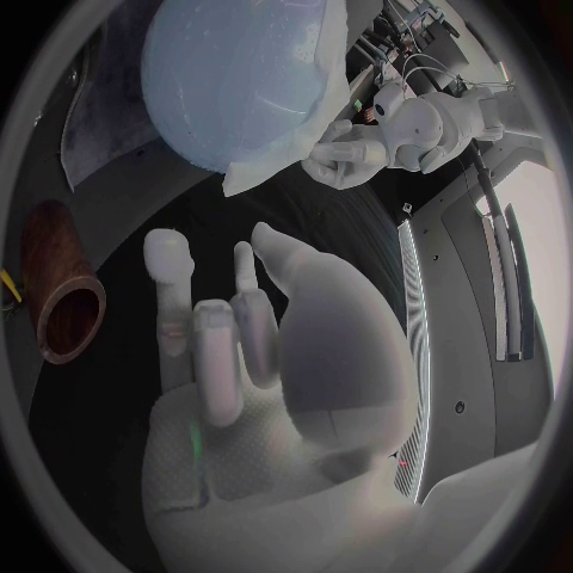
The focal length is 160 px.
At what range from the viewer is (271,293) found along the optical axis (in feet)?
2.139

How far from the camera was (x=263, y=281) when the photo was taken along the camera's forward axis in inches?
25.46
